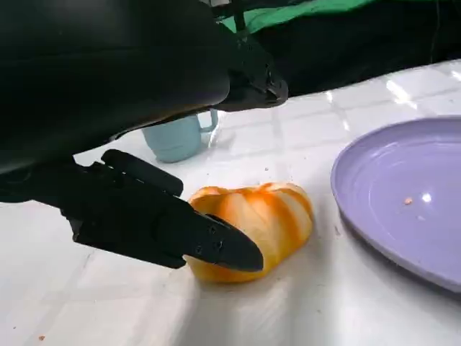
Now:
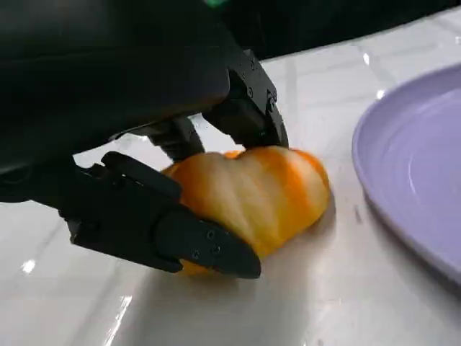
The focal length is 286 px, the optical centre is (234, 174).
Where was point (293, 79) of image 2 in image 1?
[277, 124]
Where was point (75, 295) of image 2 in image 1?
[123, 296]
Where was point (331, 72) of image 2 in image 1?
[308, 119]
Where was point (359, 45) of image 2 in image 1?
[328, 97]
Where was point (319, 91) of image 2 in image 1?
[299, 135]
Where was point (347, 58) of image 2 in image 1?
[319, 108]
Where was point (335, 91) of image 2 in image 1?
[312, 135]
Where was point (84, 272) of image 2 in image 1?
[127, 279]
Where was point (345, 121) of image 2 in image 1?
[321, 160]
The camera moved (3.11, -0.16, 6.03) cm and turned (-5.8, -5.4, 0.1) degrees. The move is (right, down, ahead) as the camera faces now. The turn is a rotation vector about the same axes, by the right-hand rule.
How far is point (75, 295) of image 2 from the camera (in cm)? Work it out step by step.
Same point in image 1: (123, 296)
Lens distortion: small
With the camera's turn undone = (123, 296) rotated by (5.8, 5.4, -0.1) degrees = (157, 260)
Disparity in x = 157 - 75 = 82 px
Pixels from centre = 157 - 234 = -77 px
Depth = (focal length × move right - pixels from centre × move ahead) / disparity = (286 × 3.11 - (-77) × 6.03) / 82 = (889.46 - (-464.31)) / 82 = 1353.77 / 82 = 16.5 cm
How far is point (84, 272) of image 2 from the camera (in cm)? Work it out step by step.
Same point in image 1: (127, 279)
Lens distortion: small
With the camera's turn undone = (127, 279) rotated by (5.8, 5.4, -0.1) degrees = (160, 245)
Disparity in x = 160 - 84 = 76 px
Pixels from centre = 160 - 234 = -74 px
Depth = (focal length × move right - pixels from centre × move ahead) / disparity = (286 × 3.11 - (-74) × 6.03) / 76 = (889.46 - (-446.22)) / 76 = 1335.68 / 76 = 17.6 cm
